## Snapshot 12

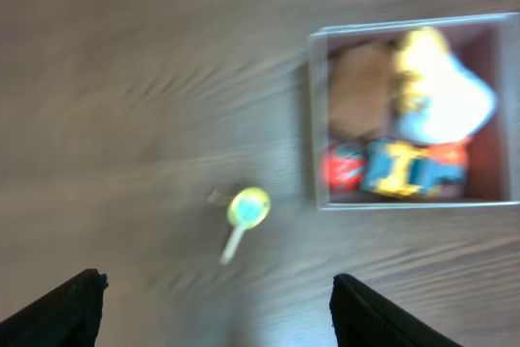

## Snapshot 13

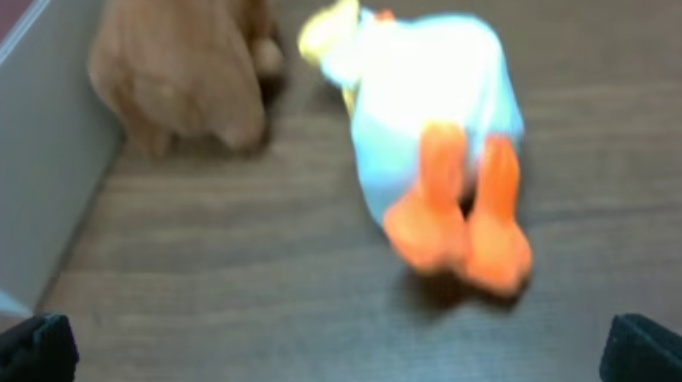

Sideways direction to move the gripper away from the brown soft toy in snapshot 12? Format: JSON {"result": "left"}
